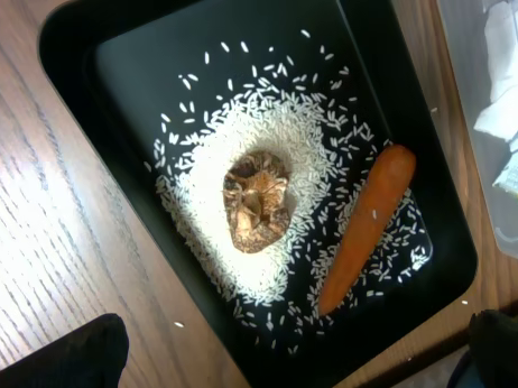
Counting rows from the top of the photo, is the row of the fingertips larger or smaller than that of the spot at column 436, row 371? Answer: Smaller
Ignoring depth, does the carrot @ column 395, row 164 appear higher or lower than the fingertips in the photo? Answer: Higher
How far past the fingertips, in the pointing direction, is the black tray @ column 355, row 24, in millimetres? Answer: 203 millimetres
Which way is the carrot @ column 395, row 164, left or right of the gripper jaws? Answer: Right
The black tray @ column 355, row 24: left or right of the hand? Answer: Right
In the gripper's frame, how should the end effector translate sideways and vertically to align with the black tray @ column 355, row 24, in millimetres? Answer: Right: 38 millimetres and up: 73 millimetres
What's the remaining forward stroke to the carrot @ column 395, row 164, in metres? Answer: 0.166 metres
